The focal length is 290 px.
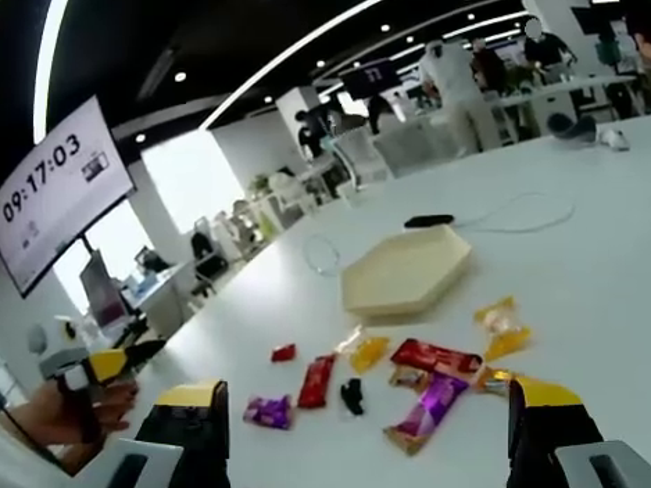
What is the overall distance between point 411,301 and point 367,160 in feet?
7.170

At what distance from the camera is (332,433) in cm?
25.2

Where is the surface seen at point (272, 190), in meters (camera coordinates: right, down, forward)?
(-0.767, -0.761, 4.138)

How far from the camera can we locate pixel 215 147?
17.960 feet

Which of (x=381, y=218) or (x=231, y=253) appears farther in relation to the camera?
(x=231, y=253)

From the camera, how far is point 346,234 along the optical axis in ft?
2.564

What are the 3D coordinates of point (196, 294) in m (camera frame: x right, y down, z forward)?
(-1.147, 0.434, 2.389)

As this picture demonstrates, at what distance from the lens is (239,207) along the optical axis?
4694mm

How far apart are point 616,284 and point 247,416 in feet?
1.507

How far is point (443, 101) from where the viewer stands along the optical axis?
6.454 feet

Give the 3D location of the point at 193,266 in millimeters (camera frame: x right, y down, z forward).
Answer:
(-1162, 194, 2391)

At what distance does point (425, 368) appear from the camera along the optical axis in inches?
10.20

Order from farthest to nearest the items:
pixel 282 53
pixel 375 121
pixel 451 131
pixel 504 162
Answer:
pixel 282 53 → pixel 375 121 → pixel 451 131 → pixel 504 162

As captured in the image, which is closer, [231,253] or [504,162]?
[504,162]

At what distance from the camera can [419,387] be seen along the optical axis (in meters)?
0.249

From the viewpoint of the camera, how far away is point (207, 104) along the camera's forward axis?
4.595m

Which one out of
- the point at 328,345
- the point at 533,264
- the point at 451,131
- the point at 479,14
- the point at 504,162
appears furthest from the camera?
the point at 479,14

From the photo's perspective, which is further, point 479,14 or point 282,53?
point 479,14

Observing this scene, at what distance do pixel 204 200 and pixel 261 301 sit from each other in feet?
16.750

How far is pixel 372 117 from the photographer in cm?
232.3

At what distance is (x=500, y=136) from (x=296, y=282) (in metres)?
2.265

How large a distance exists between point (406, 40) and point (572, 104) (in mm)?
4737

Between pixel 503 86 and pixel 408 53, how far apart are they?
157.30 inches
